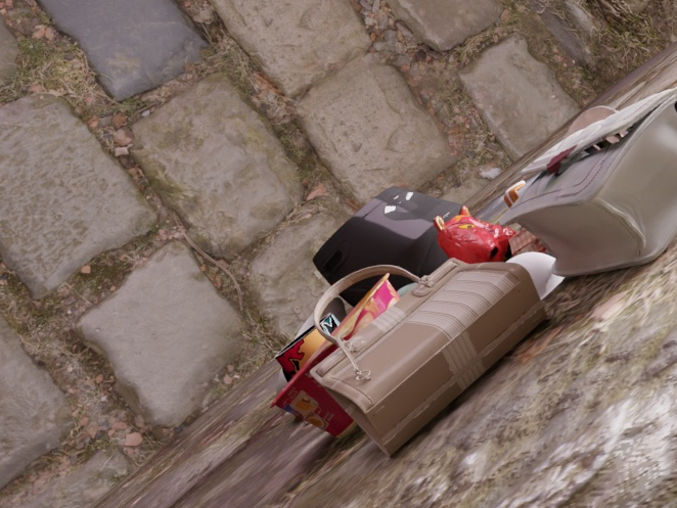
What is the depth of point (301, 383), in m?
0.908
